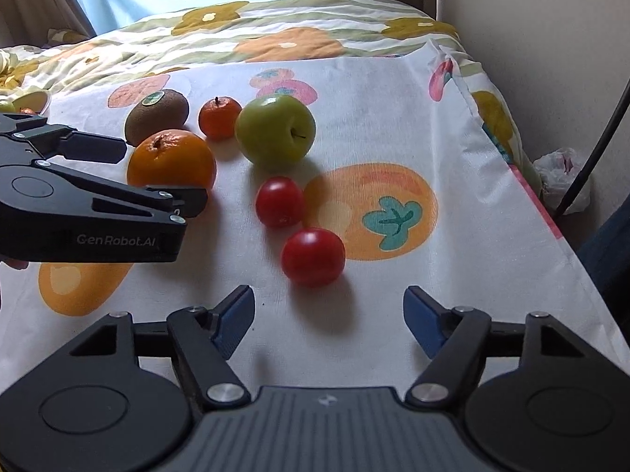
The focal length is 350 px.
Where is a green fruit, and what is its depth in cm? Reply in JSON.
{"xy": [276, 128], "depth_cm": 21.4}
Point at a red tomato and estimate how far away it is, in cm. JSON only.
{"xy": [312, 258], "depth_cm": 16.8}
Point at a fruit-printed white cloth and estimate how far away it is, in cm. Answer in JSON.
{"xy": [403, 147], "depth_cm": 25.7}
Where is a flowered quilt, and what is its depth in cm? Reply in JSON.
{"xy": [315, 25], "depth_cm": 92.2}
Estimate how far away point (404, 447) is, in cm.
4.3
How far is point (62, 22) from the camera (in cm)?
118.8
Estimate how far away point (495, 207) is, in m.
0.155
